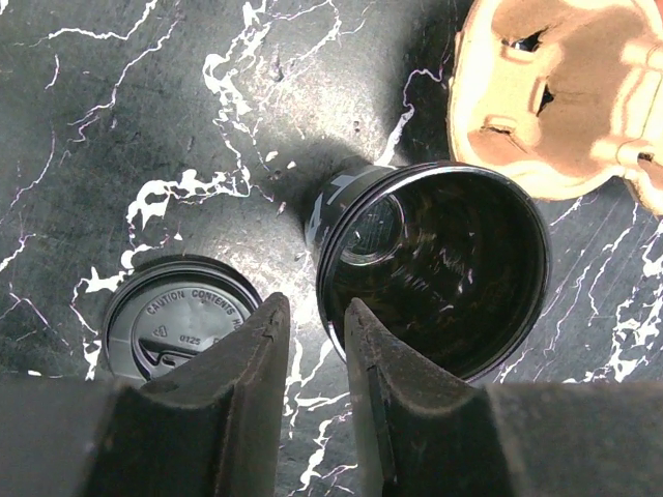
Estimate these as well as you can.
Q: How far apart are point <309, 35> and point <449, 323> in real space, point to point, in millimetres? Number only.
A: 155
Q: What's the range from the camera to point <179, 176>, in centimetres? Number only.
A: 22.7
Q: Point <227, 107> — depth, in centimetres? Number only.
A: 22.3
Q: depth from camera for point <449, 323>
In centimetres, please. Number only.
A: 19.7
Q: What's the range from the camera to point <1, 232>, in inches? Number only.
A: 8.4
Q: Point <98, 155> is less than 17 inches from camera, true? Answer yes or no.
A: Yes
